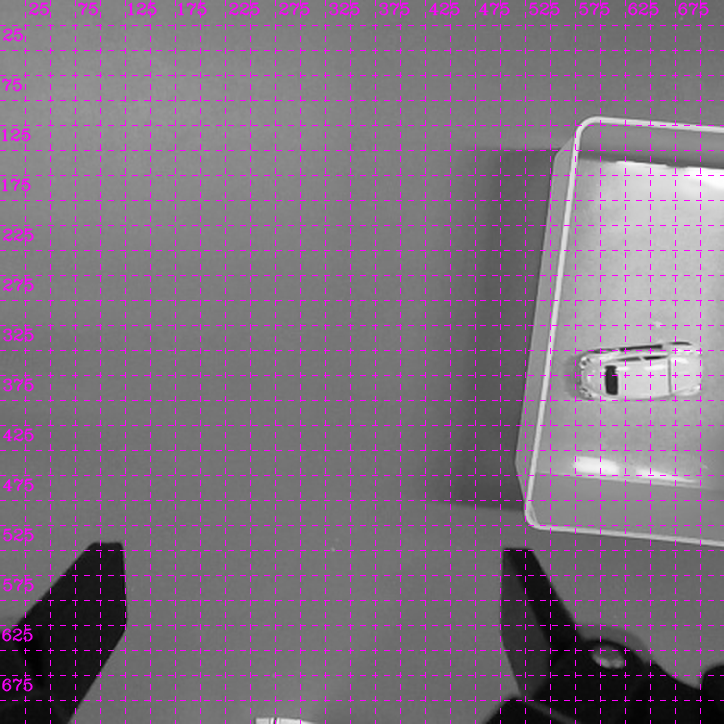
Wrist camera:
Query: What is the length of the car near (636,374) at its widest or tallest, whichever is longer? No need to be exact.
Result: 10 centimeters
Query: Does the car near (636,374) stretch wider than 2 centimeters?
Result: yes
